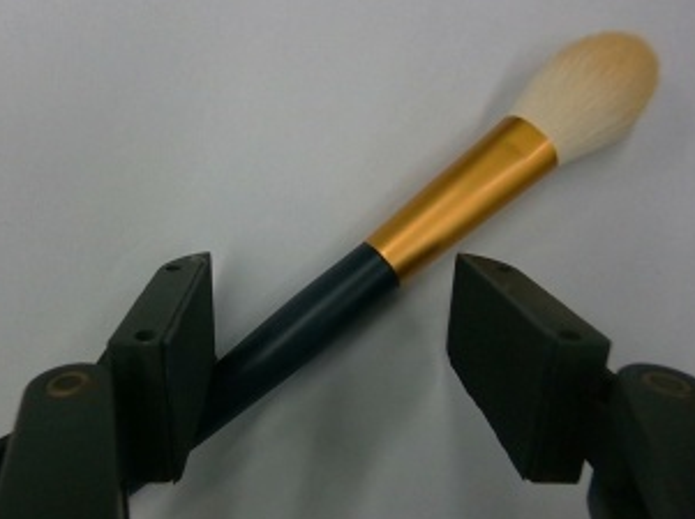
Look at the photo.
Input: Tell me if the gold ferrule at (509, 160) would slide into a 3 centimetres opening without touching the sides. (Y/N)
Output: Y.
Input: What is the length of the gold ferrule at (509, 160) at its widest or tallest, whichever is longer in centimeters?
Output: 4.8
